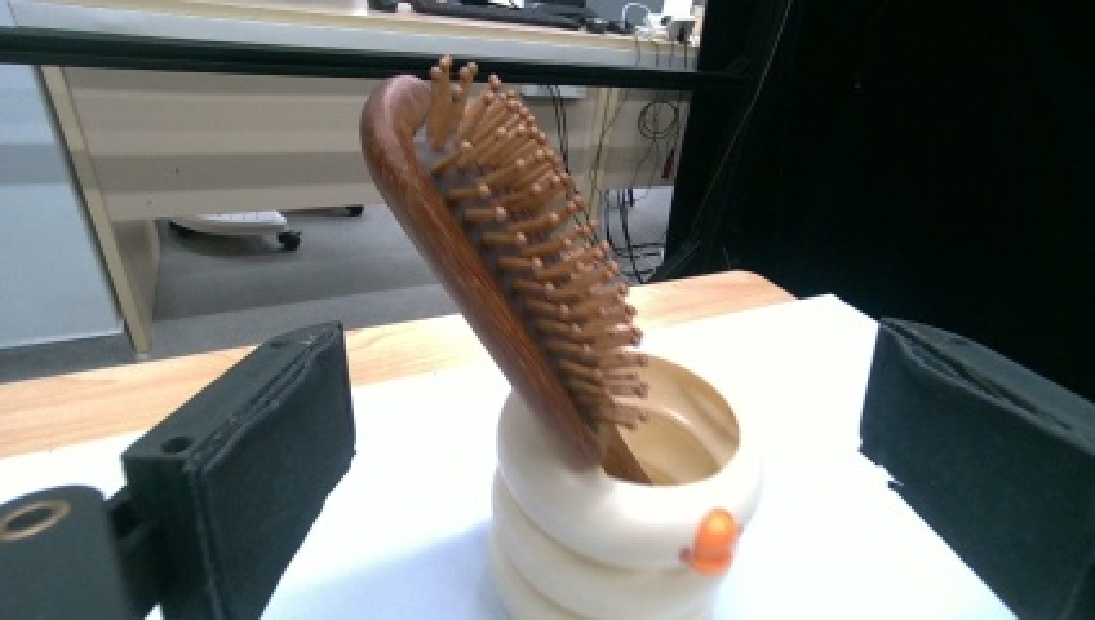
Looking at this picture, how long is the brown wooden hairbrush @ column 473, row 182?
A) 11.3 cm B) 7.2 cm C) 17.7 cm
A
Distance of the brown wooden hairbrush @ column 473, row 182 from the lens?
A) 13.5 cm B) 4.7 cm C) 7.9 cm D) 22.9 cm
A
